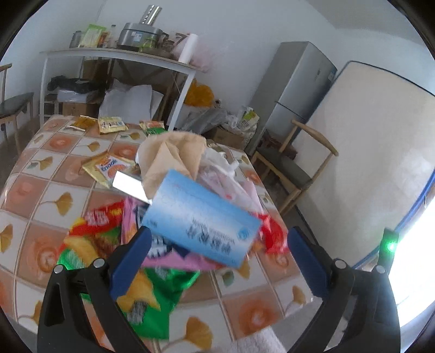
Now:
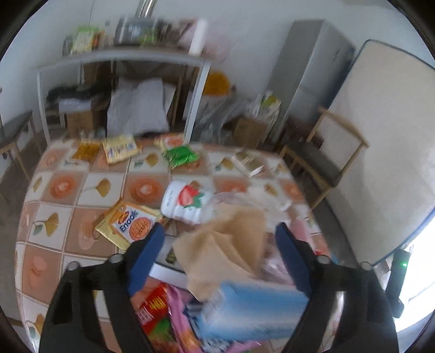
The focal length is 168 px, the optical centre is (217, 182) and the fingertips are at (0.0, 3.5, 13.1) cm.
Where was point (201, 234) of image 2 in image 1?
[158, 142]
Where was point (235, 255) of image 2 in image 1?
[179, 160]
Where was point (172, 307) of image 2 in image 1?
[126, 210]
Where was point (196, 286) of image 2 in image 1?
[148, 183]
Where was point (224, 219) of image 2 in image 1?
[175, 138]
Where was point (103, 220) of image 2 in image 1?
[90, 161]
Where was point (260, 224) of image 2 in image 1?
[201, 147]
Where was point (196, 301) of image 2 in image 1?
[146, 204]
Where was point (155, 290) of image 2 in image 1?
[117, 203]
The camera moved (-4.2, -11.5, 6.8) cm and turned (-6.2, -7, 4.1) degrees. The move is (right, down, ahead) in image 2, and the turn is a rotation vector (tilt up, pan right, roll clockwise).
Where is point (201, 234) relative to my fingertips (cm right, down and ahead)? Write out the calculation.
In image 1: (158, 142)
Lens distortion: small
With the camera's turn undone = (158, 142) rotated by (6.2, 7, -4.1) degrees = (176, 128)
Disparity in y = 128 - 234 = -106 px
Pixels from centre = 128 - 182 = -54 px
Depth = (focal length × move down - pixels from centre × move ahead) / disparity = (168 × (-11.5) - (-54) × 6.8) / (-106) = (-1932 - (-367.2)) / (-106) = -1564.8 / (-106) = 14.8 cm
Right of the camera ≈ -1.4 cm
Down from the camera ≈ 4.7 cm
Offset = (right, down, depth) - fingertips = (-1.4, 4.7, 14.8) - (0.0, 3.5, 13.1) = (-1.4, 1.2, 1.7) cm
Would closing now pinch that exact spot? maybe
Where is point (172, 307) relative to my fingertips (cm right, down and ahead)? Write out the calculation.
In image 1: (126, 210)
Lens distortion: too large to triangulate
Estimated depth ≈ 13.9 cm
Right of the camera ≈ -4.8 cm
Down from the camera ≈ 13.5 cm
Offset = (right, down, depth) - fingertips = (-4.8, 13.5, 13.9) - (0.0, 3.5, 13.1) = (-4.8, 10.0, 0.8) cm
Would closing now pinch that exact spot? no
